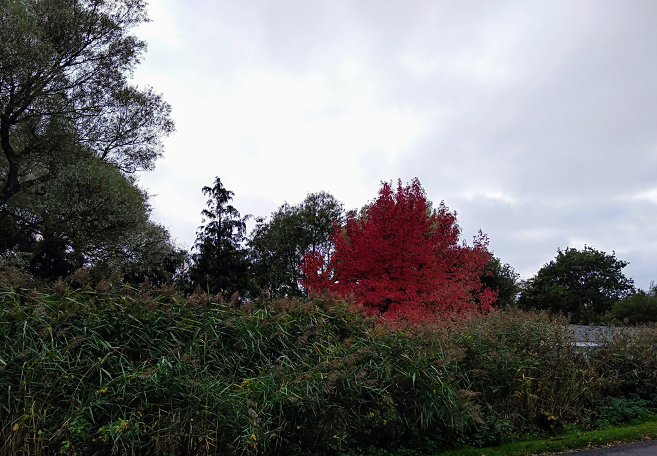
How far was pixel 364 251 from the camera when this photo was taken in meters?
12.3

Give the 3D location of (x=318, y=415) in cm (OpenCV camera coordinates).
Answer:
(-12, 222, 560)

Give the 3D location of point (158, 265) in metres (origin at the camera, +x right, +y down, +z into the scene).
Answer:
(-7.78, 1.73, 21.69)

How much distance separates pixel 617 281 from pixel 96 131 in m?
42.9

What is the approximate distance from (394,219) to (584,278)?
121 feet

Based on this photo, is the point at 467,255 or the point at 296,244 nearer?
the point at 467,255

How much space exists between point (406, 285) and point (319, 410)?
669cm

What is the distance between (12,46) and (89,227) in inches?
223

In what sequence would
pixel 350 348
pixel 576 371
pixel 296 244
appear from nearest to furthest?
pixel 350 348 < pixel 576 371 < pixel 296 244

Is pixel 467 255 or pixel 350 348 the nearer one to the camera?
pixel 350 348

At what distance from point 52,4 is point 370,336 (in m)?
14.6

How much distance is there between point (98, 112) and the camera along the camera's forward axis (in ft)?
54.3

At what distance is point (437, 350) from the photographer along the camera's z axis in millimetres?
6957

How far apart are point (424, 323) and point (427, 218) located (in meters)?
7.06

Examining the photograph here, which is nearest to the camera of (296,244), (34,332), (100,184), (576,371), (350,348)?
(34,332)

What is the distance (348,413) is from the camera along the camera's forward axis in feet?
18.9

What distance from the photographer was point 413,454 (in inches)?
235

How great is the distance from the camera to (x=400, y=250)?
39.9 feet

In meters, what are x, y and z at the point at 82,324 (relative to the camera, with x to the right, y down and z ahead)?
(-2.89, 1.13, 5.57)

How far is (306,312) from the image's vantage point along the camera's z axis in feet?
22.8

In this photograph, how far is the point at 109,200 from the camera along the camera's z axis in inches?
602

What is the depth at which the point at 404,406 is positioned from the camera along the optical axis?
6.11 m

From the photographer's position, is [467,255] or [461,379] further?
[467,255]
